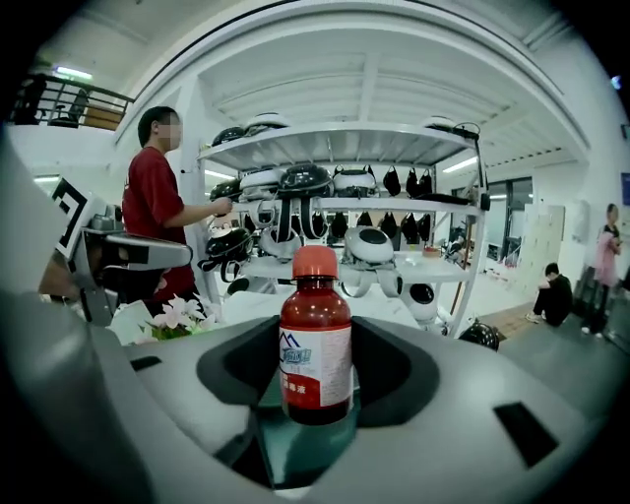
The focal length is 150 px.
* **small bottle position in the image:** (315, 341)
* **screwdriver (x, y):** not visible
